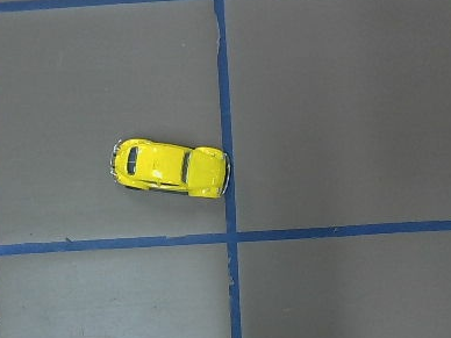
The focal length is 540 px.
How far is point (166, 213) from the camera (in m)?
0.530
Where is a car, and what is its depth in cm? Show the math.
Position in the image: (145, 164)
Edges: (110, 160), (229, 175)
Size in the image = sqrt((229 - 110)^2 + (175 - 160)^2) = 120 px
Physical size ≈ 11.3 cm
Depth = focal length * physical size / size in the image = 540 * 11.3 / 120 = 50.9 cm
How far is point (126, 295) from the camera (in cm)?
53.2
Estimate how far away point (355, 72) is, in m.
0.521
